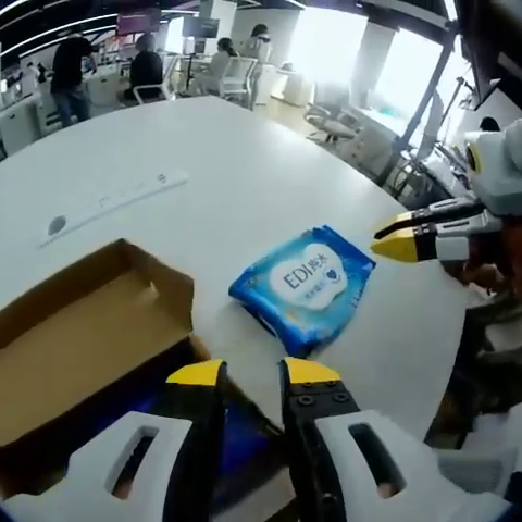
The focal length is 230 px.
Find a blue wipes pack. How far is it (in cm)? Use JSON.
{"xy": [302, 290], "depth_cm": 24.6}
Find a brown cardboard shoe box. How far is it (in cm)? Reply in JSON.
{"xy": [113, 352], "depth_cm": 13.5}
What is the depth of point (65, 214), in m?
0.29
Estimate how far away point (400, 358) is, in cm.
24.9
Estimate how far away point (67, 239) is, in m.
0.26
